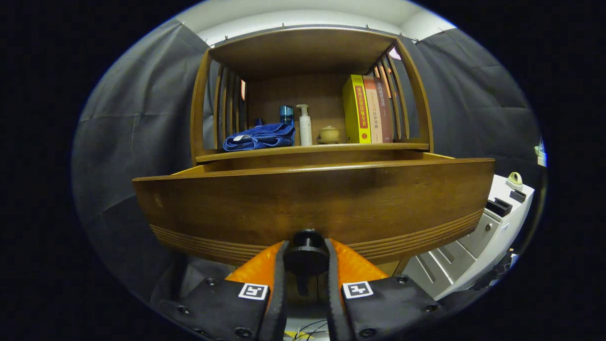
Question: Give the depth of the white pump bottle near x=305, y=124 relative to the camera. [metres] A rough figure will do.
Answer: 0.63

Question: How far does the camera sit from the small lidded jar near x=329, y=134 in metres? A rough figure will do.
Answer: 0.61

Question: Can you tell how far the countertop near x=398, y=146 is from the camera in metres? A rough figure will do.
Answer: 0.30

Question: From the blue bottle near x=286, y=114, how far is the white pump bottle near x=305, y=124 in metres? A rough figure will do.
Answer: 0.09

